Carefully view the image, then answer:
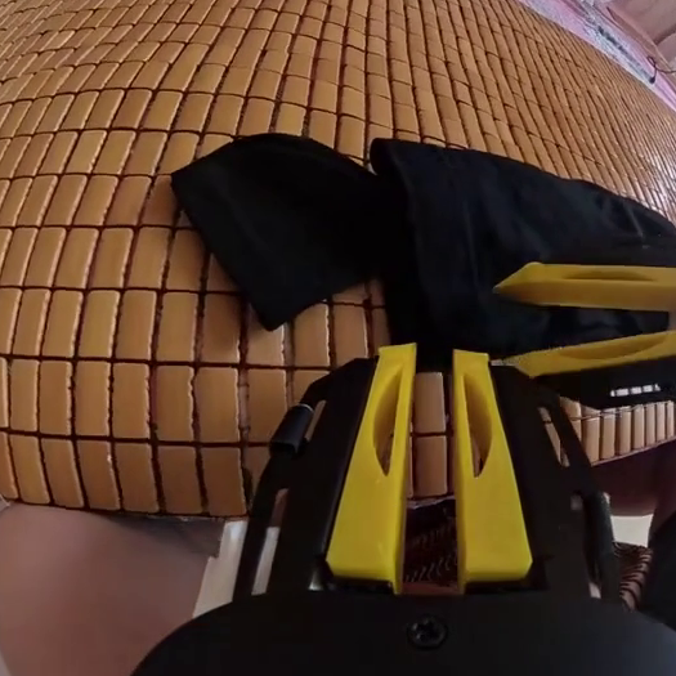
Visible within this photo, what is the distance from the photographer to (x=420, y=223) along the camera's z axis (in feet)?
0.63

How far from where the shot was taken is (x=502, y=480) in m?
0.07

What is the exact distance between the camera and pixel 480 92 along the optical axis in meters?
0.32

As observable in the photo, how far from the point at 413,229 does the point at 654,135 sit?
27.56 inches

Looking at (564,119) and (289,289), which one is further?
(564,119)

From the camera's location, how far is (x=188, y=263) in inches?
7.76

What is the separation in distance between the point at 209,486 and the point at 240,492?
16 mm

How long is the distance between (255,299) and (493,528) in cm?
15.8

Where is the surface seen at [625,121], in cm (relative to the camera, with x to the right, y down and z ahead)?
(46.0, -38.9, 41.8)

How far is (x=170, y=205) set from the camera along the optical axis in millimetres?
204

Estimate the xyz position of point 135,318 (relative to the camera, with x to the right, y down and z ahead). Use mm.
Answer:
(-109, -10, 183)

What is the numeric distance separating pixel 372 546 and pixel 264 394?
0.13 m

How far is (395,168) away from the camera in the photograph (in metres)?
0.20

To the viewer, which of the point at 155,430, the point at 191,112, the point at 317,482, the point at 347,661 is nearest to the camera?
the point at 347,661

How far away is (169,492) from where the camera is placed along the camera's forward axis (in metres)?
0.16

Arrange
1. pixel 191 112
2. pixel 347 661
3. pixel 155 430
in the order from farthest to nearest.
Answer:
pixel 191 112
pixel 155 430
pixel 347 661

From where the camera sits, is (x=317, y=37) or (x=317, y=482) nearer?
(x=317, y=482)

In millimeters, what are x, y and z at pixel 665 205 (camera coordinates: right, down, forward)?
(476, -214, 370)

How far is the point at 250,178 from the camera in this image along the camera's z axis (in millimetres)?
205

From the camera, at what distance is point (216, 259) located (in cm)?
19.3

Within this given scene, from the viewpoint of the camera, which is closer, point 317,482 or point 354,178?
point 317,482

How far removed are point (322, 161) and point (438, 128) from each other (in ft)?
0.46

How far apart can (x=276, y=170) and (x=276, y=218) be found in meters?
0.03
